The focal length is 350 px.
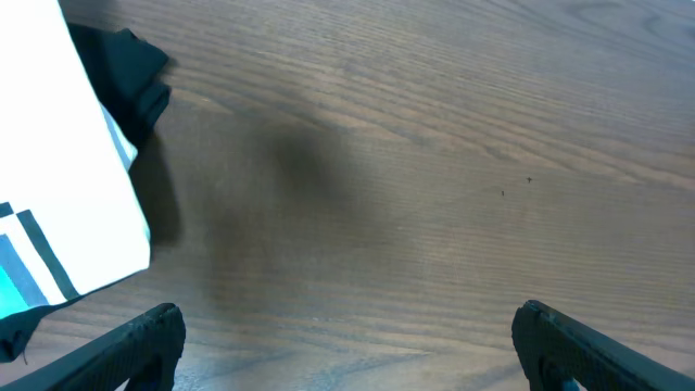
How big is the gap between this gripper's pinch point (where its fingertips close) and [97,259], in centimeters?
15.3

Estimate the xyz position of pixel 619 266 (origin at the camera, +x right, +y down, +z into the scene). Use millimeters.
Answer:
(267, 70, 347)

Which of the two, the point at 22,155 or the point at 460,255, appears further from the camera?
the point at 460,255

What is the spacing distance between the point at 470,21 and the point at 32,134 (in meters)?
0.42

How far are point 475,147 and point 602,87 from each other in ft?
0.73

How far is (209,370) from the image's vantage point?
0.752ft

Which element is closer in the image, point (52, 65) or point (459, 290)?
point (52, 65)

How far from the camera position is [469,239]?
31.2 cm

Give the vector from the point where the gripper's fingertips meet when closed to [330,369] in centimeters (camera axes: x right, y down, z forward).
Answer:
(-1.3, 8.9, 15.3)

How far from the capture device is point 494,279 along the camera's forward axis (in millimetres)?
306

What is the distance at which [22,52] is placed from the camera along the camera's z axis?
0.18 metres

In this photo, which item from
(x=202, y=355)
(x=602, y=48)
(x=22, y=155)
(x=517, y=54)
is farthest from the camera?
(x=602, y=48)

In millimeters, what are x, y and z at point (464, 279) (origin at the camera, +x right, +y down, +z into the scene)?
(96, 71, 298)

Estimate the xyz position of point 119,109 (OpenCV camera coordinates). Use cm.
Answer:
(-15.9, -6.0, 24.0)

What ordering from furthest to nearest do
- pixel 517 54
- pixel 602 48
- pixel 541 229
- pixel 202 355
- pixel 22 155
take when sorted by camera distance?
pixel 602 48, pixel 517 54, pixel 541 229, pixel 202 355, pixel 22 155

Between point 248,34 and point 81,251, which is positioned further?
point 248,34

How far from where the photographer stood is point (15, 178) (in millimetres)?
165

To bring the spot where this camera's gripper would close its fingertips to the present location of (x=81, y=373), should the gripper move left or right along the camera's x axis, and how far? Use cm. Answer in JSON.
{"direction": "left", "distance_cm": 4.6}

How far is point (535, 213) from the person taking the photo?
0.34 metres

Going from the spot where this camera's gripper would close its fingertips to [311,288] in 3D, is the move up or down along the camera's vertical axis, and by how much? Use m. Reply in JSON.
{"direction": "down", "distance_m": 0.035}

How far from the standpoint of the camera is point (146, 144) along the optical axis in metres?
0.27

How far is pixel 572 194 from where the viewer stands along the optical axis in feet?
1.19

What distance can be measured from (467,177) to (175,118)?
0.26 metres

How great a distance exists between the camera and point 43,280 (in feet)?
0.54

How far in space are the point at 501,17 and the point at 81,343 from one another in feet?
1.67

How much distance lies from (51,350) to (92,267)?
8.3 cm

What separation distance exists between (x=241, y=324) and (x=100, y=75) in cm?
19.4
